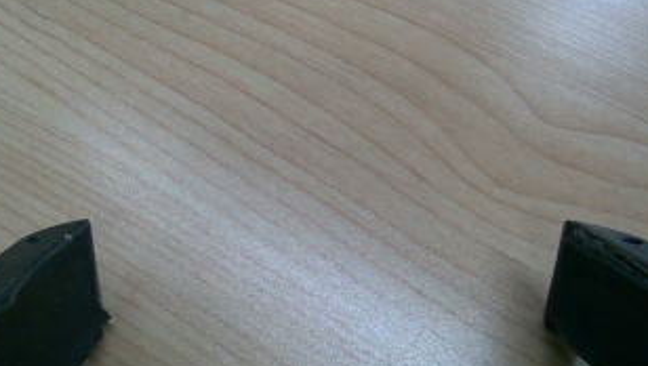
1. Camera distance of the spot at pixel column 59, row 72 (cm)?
12 centimetres
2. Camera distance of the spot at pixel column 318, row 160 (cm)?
12 centimetres
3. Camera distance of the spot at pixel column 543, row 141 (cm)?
13 centimetres
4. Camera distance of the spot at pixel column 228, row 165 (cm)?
11 centimetres
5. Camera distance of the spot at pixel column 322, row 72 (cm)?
13 centimetres
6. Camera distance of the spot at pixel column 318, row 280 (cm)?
10 centimetres
